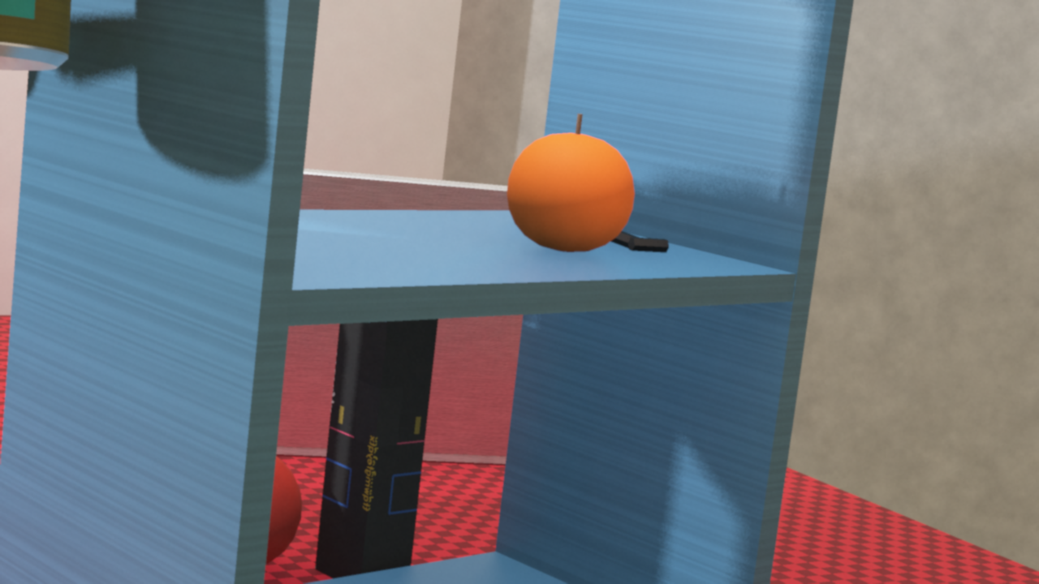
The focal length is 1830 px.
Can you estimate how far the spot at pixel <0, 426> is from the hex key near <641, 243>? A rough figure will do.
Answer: 58 cm
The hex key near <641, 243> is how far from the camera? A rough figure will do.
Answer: 95 cm
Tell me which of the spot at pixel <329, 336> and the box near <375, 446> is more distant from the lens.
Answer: The spot at pixel <329, 336>
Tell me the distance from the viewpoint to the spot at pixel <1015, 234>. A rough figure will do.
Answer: 347 cm
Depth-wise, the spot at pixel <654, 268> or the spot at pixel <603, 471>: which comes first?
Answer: The spot at pixel <654, 268>
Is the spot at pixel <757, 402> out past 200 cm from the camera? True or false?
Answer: False
